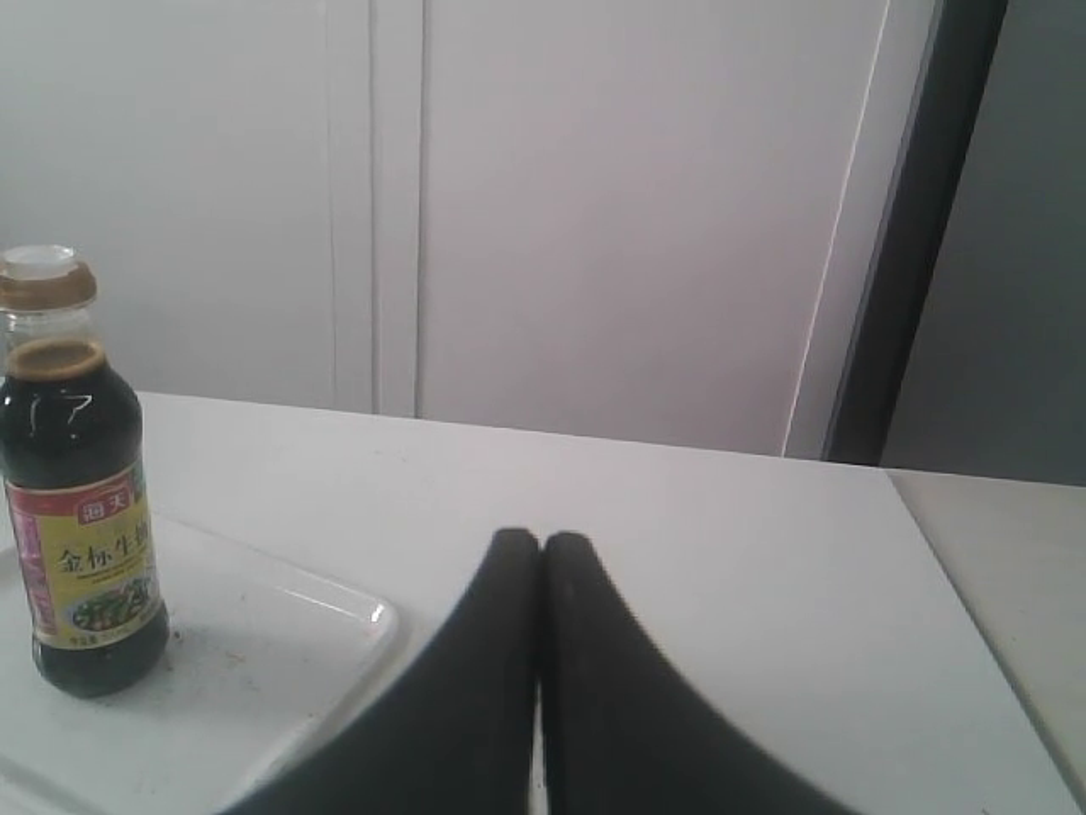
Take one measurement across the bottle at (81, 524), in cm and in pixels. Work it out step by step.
Actual size ≈ 23.1 cm
Edges: (46, 247), (103, 693)
Size in pixels = √((103 - 46)² + (693 - 247)²) = 450 px
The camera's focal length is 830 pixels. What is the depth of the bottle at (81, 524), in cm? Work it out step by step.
Depth = focal length × actual size / size in pixels = 830 × 23.1 / 450 = 42.6 cm
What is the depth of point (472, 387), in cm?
124.9
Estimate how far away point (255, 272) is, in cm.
121.0
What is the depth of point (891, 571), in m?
0.60
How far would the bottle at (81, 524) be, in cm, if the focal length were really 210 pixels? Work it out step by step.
Depth = focal length × actual size / size in pixels = 210 × 23.1 / 450 = 10.8 cm
